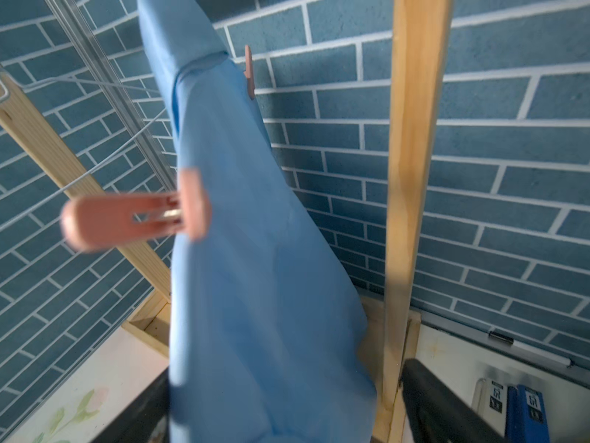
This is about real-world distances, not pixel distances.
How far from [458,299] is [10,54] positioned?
0.876 metres

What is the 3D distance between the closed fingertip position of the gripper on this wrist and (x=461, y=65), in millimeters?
297

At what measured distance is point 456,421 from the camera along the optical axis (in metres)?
0.065

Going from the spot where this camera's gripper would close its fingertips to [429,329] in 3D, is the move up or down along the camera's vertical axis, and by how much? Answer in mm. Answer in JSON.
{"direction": "down", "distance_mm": 126}

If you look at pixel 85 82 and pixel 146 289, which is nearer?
pixel 85 82

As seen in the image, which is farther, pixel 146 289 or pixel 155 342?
pixel 146 289

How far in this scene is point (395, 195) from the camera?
0.138 metres

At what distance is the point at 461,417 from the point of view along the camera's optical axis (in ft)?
0.216

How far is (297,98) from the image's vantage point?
360mm

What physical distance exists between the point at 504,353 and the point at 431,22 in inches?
20.02

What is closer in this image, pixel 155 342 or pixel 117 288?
pixel 155 342

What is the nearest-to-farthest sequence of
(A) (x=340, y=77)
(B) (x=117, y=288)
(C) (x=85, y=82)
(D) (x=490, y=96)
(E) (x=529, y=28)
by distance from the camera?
(E) (x=529, y=28) < (D) (x=490, y=96) < (A) (x=340, y=77) < (C) (x=85, y=82) < (B) (x=117, y=288)

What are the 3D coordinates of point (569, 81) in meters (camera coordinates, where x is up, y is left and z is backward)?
(0.110, -0.231, -0.222)

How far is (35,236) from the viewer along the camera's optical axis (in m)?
0.490

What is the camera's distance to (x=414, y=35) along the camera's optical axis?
93 millimetres

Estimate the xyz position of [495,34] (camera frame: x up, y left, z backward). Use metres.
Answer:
(0.151, -0.173, -0.227)

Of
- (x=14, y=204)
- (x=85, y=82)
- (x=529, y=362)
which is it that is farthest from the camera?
(x=85, y=82)

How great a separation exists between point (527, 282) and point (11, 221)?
0.874 metres

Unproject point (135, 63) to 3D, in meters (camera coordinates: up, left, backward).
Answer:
(0.289, 0.316, -0.488)

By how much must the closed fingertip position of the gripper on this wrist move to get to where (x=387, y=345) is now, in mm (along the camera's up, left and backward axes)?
(-56, -90, -144)

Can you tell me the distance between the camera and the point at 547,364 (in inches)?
15.39

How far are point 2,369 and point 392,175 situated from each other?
2.639 feet

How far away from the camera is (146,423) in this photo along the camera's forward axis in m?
0.068

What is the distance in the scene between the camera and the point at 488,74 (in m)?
0.245

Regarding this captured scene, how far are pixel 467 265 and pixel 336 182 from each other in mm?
230

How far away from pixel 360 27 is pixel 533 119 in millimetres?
188

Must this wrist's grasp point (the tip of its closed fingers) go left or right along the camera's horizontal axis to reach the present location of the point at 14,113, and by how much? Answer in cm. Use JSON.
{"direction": "left", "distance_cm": 38.2}
